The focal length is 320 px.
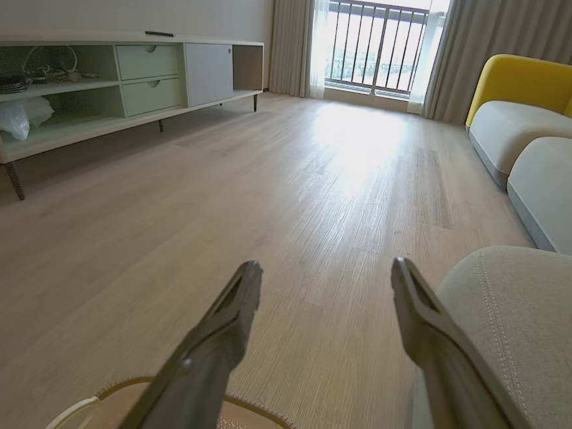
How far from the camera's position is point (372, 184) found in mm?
1508

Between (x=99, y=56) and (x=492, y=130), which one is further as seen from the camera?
(x=492, y=130)

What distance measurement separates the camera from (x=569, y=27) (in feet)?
8.206

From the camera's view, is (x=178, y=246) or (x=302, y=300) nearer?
(x=302, y=300)

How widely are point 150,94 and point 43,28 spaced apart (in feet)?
1.501

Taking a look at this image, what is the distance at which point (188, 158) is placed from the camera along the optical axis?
164.9cm

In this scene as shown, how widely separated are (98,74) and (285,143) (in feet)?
3.141

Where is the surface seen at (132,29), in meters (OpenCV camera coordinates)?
(-0.815, -0.989, 1.827)

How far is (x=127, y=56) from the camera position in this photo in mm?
1404

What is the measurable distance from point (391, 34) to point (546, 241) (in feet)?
9.523

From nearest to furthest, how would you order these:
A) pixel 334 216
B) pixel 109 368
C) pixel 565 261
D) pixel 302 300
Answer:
1. pixel 565 261
2. pixel 109 368
3. pixel 302 300
4. pixel 334 216

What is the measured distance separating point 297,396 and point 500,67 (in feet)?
8.499

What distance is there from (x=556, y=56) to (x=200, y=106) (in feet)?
10.095

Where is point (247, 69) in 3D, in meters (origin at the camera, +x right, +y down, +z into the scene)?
(-0.272, -1.035, 2.383)

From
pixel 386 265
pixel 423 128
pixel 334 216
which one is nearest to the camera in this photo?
pixel 386 265

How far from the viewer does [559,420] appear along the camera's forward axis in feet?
0.749

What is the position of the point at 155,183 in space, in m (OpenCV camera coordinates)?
(-0.520, -0.123, 1.376)

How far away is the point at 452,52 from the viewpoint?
289.6 centimetres

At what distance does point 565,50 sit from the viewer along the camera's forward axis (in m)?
2.570

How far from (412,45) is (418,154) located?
1.777 meters

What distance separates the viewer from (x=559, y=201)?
0.946 metres

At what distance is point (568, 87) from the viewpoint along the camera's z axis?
1968 millimetres

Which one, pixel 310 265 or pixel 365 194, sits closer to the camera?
pixel 310 265
